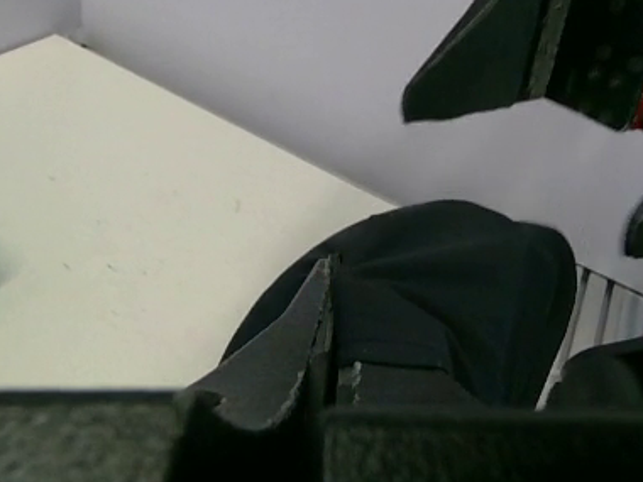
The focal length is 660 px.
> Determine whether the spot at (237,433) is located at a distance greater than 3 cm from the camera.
yes
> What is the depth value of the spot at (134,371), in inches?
approximately 21 in
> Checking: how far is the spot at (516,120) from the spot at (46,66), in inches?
approximately 22 in
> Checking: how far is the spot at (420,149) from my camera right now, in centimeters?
approximately 76 cm
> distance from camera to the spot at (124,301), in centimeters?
approximately 58 cm
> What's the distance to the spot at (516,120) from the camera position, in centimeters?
approximately 69 cm
